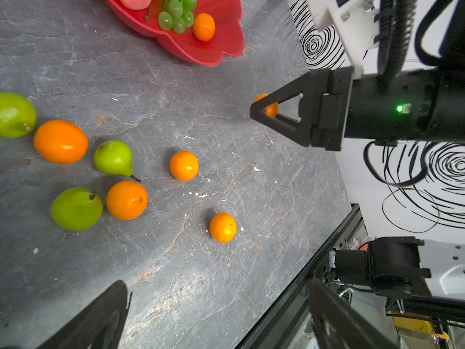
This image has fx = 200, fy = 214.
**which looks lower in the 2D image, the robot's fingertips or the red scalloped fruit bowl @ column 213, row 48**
the robot's fingertips

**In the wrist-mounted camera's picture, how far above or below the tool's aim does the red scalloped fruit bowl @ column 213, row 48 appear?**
11.5 centimetres up

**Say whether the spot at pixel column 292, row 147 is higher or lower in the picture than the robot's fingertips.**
higher

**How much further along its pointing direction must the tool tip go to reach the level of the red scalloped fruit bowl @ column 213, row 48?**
27.2 centimetres

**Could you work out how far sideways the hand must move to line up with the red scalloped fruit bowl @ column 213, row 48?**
0.7 centimetres to the left

